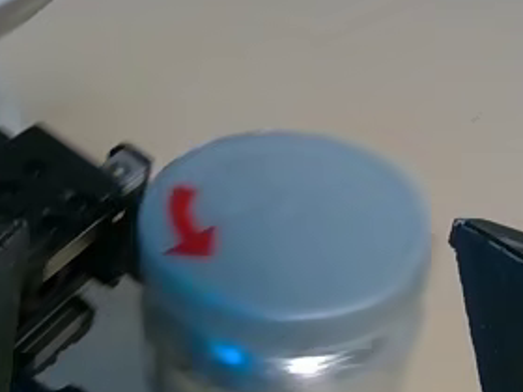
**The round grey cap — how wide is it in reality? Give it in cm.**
4.8

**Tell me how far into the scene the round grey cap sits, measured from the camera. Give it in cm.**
12.4

